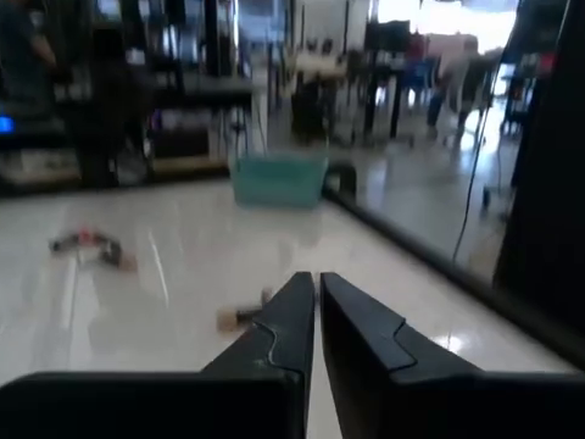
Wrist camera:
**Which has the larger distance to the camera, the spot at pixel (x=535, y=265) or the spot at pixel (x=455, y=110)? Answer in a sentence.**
It would be the spot at pixel (x=455, y=110).

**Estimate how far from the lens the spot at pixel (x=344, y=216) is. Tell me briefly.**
About 0.61m.

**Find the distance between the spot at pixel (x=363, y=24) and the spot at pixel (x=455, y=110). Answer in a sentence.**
It's about 1.26m.

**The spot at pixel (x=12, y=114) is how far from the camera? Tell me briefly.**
0.96m.

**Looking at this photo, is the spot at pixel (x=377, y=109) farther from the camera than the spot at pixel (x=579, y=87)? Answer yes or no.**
Yes

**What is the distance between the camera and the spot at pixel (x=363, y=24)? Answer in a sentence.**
The camera is 4.05m from the spot at pixel (x=363, y=24).

